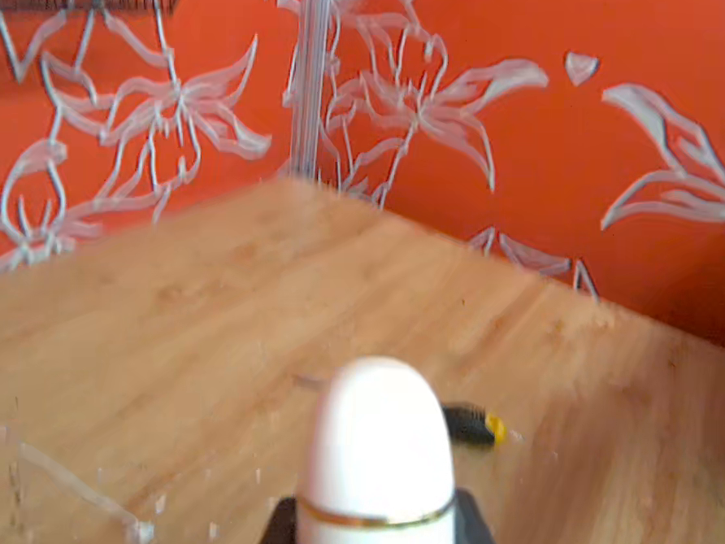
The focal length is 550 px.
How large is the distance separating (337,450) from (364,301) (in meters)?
0.57

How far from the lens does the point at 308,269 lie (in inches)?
26.91

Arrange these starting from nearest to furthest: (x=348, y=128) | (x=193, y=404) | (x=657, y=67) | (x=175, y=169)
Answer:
(x=193, y=404) < (x=657, y=67) < (x=175, y=169) < (x=348, y=128)

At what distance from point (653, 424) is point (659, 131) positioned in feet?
1.14

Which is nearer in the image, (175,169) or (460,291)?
(460,291)

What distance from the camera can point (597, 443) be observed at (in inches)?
19.37

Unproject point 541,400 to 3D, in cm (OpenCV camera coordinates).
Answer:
(17.2, 11.1, 53.3)

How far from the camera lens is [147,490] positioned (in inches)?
15.94

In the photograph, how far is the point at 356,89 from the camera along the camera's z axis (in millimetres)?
904

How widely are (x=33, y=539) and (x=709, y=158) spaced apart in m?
0.75

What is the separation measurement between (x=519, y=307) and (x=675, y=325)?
243 mm

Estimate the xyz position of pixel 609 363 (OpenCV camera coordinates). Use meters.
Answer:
(0.264, 0.088, 0.591)

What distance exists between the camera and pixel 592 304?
0.69m

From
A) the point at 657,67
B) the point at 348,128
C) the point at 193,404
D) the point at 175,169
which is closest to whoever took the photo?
the point at 193,404

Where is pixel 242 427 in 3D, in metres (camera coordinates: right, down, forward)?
(-0.097, 0.116, 0.464)

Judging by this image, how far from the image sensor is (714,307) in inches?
27.77

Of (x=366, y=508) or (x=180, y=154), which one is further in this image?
(x=180, y=154)

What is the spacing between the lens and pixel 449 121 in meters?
0.83

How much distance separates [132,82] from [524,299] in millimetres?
560

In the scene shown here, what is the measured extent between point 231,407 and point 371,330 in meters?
0.17

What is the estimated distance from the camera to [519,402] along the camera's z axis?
526 millimetres

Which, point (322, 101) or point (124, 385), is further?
point (322, 101)

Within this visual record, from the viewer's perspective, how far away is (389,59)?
0.85 meters
